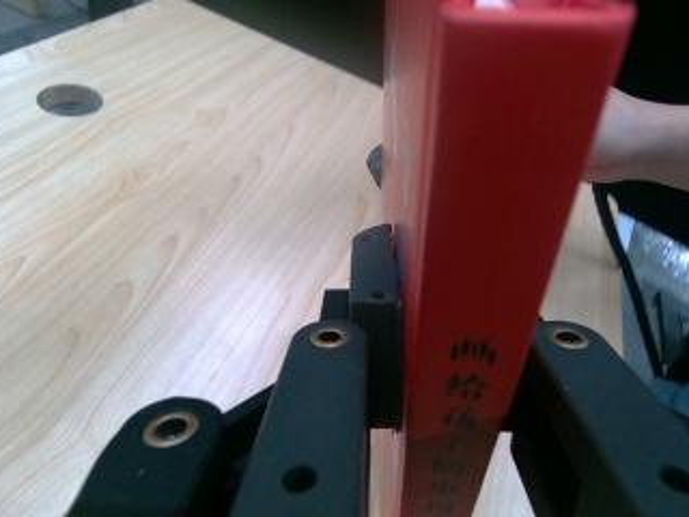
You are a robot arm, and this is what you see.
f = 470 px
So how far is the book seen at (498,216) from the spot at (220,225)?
~333 mm

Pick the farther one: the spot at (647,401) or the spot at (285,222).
the spot at (285,222)

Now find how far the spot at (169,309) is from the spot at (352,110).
~310 mm

